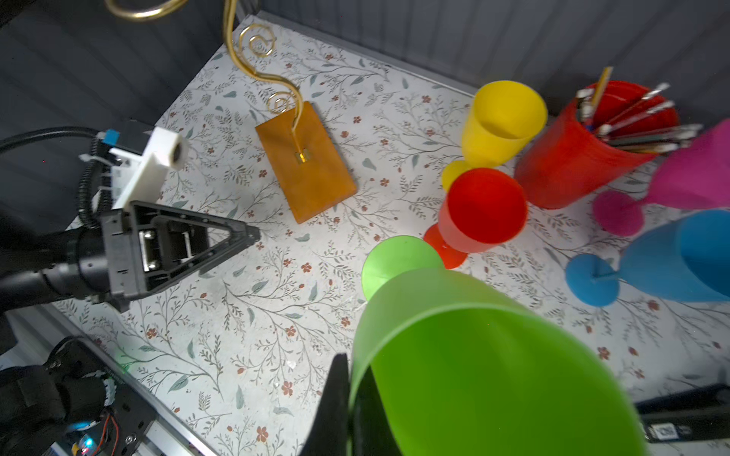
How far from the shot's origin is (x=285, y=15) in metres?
0.650

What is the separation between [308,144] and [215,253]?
0.325 m

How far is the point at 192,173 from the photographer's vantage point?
514 mm

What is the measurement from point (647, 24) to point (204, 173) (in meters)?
0.728

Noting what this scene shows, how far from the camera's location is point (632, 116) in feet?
1.066

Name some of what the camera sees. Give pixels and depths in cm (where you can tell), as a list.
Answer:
- red wine glass (482, 213)
- green wine glass (473, 375)
- red pencil cup (572, 165): 33.8 cm

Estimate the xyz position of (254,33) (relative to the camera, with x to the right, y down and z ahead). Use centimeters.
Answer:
(-23.4, -42.9, 61.9)

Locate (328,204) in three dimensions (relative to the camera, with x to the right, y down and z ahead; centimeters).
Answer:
(-4.0, -3.0, 44.8)

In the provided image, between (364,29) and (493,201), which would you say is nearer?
(493,201)

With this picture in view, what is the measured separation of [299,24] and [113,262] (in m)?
0.671

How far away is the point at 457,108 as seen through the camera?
1.668 ft

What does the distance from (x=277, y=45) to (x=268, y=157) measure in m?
0.298

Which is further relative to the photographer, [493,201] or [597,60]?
[597,60]

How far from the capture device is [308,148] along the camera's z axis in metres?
0.485

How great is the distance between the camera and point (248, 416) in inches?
14.78

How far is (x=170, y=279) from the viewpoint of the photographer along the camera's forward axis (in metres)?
0.194

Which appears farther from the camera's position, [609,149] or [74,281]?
[609,149]

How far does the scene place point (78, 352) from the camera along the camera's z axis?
41.5 cm
